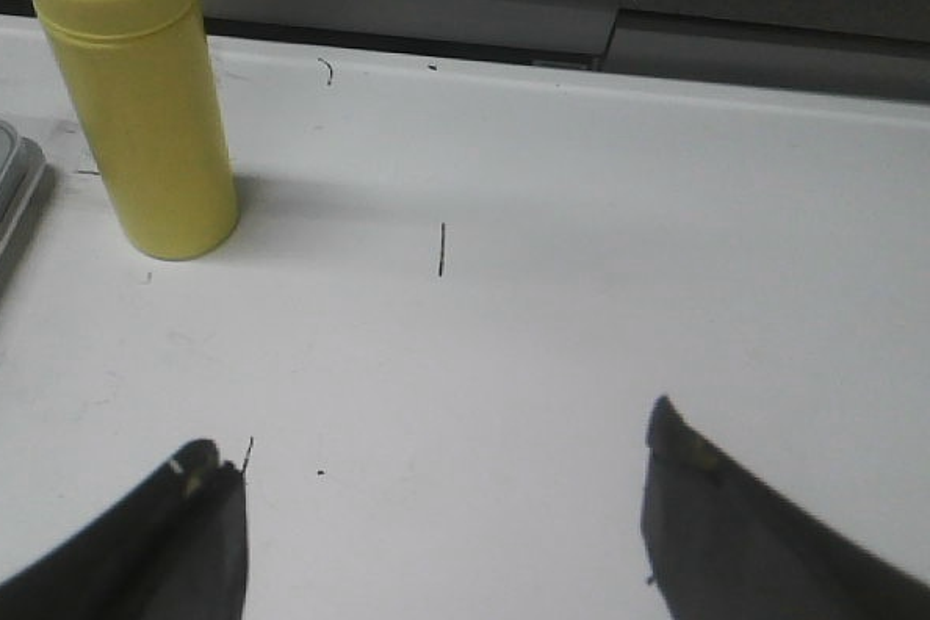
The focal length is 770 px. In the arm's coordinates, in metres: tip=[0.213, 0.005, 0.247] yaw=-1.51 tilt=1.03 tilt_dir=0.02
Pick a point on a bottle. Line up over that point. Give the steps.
Bottle: pixel (147, 127)
Going straight down, the gripper lands: below the picture
Gap right in the picture ≈ -0.116 m
Gap up in the picture ≈ 0.210 m
Picture right, in the arm's axes = (cos(yaw), sin(yaw)) = (cos(-1.51), sin(-1.51)) = (0.061, -0.998)
Picture up, in the arm's axes = (-sin(yaw), cos(yaw)) = (0.998, 0.061)
Move = gap right × picture right + gap up × picture up = -0.116 × (0.061, -0.998) + 0.210 × (0.998, 0.061) = (0.203, 0.129) m
Target = tip + move = (0.213, 0.005) + (0.203, 0.129) = (0.416, 0.134) m
Length of the move = √(0.203² + 0.129²) = 0.241 m
Lined up before moving (within 0.02 m)? 0.241 ≥ 0.02, so no
